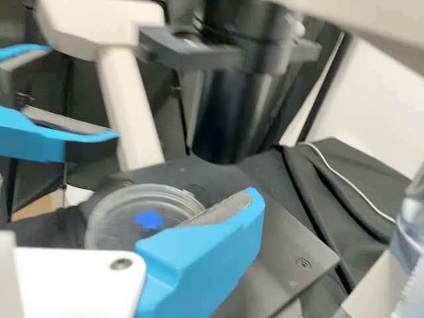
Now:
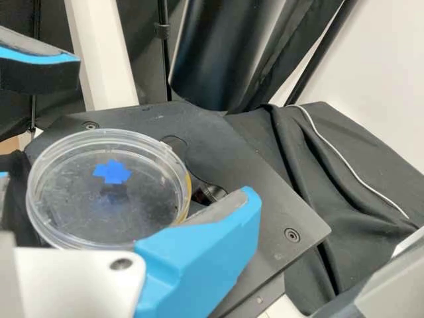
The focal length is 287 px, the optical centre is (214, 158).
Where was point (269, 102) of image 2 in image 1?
[280, 142]
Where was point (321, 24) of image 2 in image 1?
[320, 69]
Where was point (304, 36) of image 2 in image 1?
[305, 81]
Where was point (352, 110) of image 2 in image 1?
[362, 143]
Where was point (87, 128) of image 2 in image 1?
[125, 185]
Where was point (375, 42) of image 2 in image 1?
[373, 79]
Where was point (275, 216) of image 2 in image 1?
[287, 248]
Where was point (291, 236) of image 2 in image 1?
[303, 265]
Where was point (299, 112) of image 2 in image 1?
[309, 149]
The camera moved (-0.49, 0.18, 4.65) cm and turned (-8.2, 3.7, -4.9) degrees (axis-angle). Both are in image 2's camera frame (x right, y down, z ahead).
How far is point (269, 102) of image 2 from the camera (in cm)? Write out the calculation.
Same point in image 1: (280, 142)
Lens distortion: small
With the camera's turn undone = (280, 142) rotated by (8.2, -3.7, 4.9) degrees = (265, 106)
Shift in x = 265 − 269 = -4 px, too small to triangulate
Depth by eye ≈ 101.5 cm
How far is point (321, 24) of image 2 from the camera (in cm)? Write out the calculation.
Same point in image 1: (320, 69)
Lens distortion: small
With the camera's turn undone = (320, 69) rotated by (8.2, -3.7, 4.9) degrees = (314, 33)
Shift in y = 33 − 24 = 9 px, too small to triangulate
Depth by eye ≈ 78.4 cm
